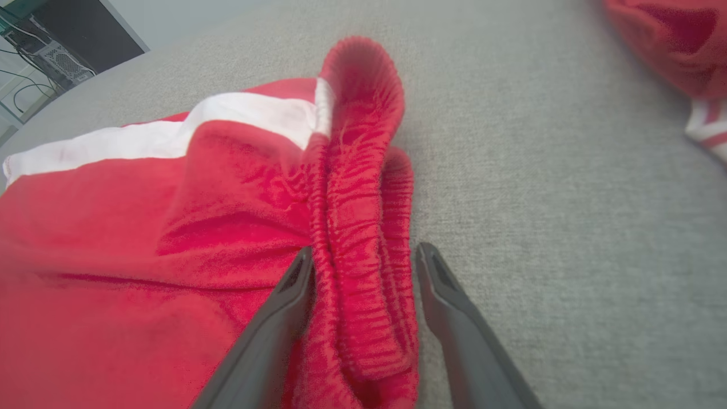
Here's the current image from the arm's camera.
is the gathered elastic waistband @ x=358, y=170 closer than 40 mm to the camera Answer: No
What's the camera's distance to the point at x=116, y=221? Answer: ~128 mm
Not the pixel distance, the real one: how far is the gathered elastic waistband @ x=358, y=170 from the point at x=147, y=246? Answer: ~98 mm
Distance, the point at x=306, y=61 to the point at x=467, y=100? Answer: ~117 mm
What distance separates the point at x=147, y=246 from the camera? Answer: ~119 mm
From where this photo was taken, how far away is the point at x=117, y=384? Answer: ~96 mm
